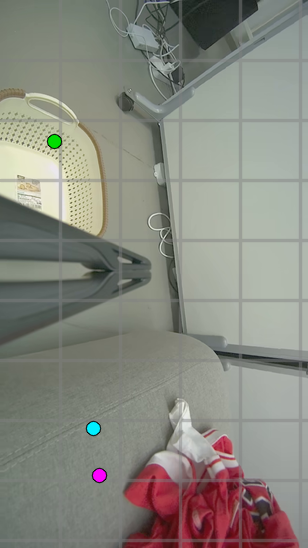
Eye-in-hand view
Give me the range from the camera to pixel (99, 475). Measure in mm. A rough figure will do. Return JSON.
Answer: {"value_mm": 198}
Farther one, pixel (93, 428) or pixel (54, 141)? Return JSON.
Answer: {"value": "pixel (54, 141)"}
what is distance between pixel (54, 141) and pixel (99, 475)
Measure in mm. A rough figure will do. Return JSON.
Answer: {"value_mm": 641}
